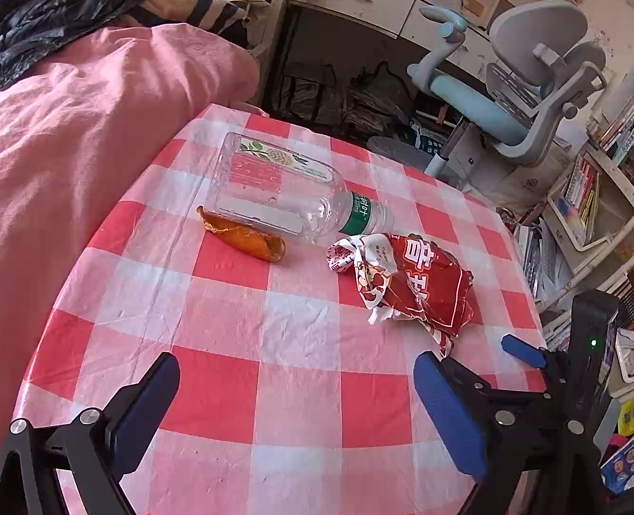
**Question:** How far away does pixel x=167, y=461 sit from the point where this was shot? Reply in plain English.
**Answer:** Roughly 11.7 centimetres.

**Question:** How far does the camera sit from the red-and-white checked tablecloth located at x=297, y=440? Reply in plain English.
**Answer:** 15.2 centimetres.

**Question:** Find the depth of the small orange wrapper located at x=245, y=238. Reply in plain English.
**Answer:** Close to 21.4 centimetres.

**Question:** Measure the straight-line distance from the green neck label located at x=356, y=214 to pixel x=126, y=485. Reply in plain English.
**Answer:** 25.1 centimetres or so.

**Question:** Can you tell me which is farther away, pixel x=385, y=31 or pixel x=285, y=206? Reply in plain English.
**Answer:** Pixel x=385, y=31.

**Question:** I'd like the distance from the camera to pixel x=126, y=485. Reply in plain English.
**Answer:** It's roughly 9.7 centimetres from the lens.

**Question:** Quick one: depth of pixel x=75, y=94? Reply in plain English.
**Answer:** Looks like 20.5 centimetres.

**Question:** Would you say pixel x=370, y=141 or pixel x=112, y=94 is farther from the camera? Reply in plain English.
**Answer:** Pixel x=370, y=141 is the farther one.

